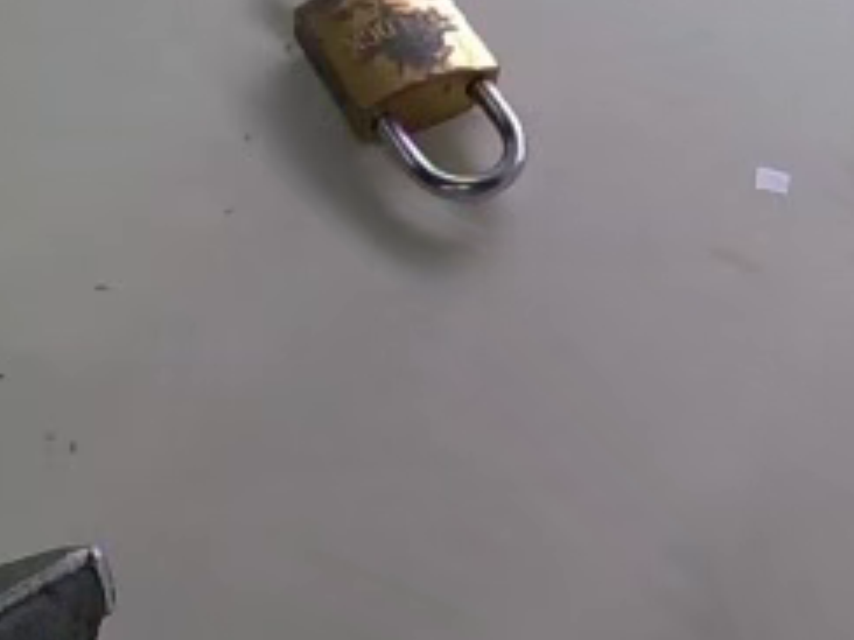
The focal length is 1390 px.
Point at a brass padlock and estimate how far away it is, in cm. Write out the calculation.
Location: (390, 43)
Edge pixels: (341, 103), (463, 22)
Span in pixels = √((463 − 341)² + (103 − 22)²) = 146 px
Real span ≈ 2.1 cm
Distance from the camera = focal length × real span ÷ span in pixels = 1390 × 2.1 ÷ 146 = 20.0 cm
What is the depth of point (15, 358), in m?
0.169
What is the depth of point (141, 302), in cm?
17.7
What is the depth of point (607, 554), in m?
0.166
